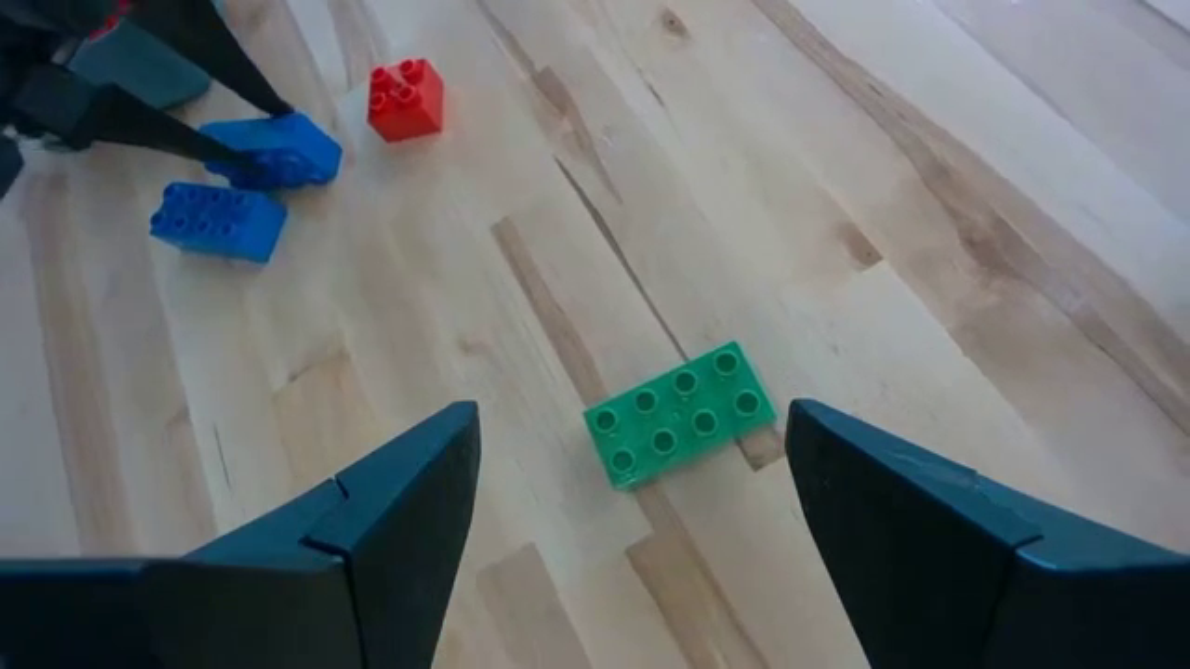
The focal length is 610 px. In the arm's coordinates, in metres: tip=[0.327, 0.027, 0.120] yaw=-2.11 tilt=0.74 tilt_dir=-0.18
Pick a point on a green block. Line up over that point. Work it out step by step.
Green block: at (662, 424)
Going straight down, the gripper lands at: (726, 485)
Error right in the image ≈ -0.019 m
Error up in the image ≈ 0.020 m
Image right, in the arm's axes = (cos(yaw), sin(yaw)) = (cos(-2.11), sin(-2.11)) = (-0.513, -0.858)
Image up, in the arm's axes = (-sin(yaw), cos(yaw)) = (0.858, -0.513)
Move = error right × image right + error up × image up = -0.019 × (-0.513, -0.858) + 0.020 × (0.858, -0.513) = (0.027, 0.006) m
Goal = tip + move = (0.327, 0.027) + (0.027, 0.006) = (0.354, 0.033) m
Distance to move = √(0.027² + 0.006²) = 0.028 m
Lined up to begin with (within 0.02 m)? 0.028 ≥ 0.02, so no
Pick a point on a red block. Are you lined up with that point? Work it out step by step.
Red block: at (406, 84)
Going straight down, the gripper lands at: (726, 485)
Error right in the image ≈ -0.141 m
Error up in the image ≈ 0.192 m
Image right, in the arm's axes = (cos(yaw), sin(yaw)) = (cos(-2.11), sin(-2.11)) = (-0.513, -0.858)
Image up, in the arm's axes = (-sin(yaw), cos(yaw)) = (0.858, -0.513)
Move = error right × image right + error up × image up = -0.141 × (-0.513, -0.858) + 0.192 × (0.858, -0.513) = (0.237, 0.022) m
Goal = tip + move = (0.327, 0.027) + (0.237, 0.022) = (0.564, 0.049) m
Distance to move = √(0.237² + 0.022²) = 0.238 m
Lined up (within 0.02 m)? 0.238 ≥ 0.02, so no
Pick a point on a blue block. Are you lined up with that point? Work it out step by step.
Blue block: at (220, 222)
Going straight down, the gripper lands at: (726, 485)
Error right in the image ≈ -0.238 m
Error up in the image ≈ 0.129 m
Image right, in the arm's axes = (cos(yaw), sin(yaw)) = (cos(-2.11), sin(-2.11)) = (-0.513, -0.858)
Image up, in the arm's axes = (-sin(yaw), cos(yaw)) = (0.858, -0.513)
Move = error right × image right + error up × image up = -0.238 × (-0.513, -0.858) + 0.129 × (0.858, -0.513) = (0.233, 0.138) m
Goal = tip + move = (0.327, 0.027) + (0.233, 0.138) = (0.560, 0.165) m
Distance to move = √(0.233² + 0.138²) = 0.271 m
Lined up (within 0.02 m)? 0.271 ≥ 0.02, so no
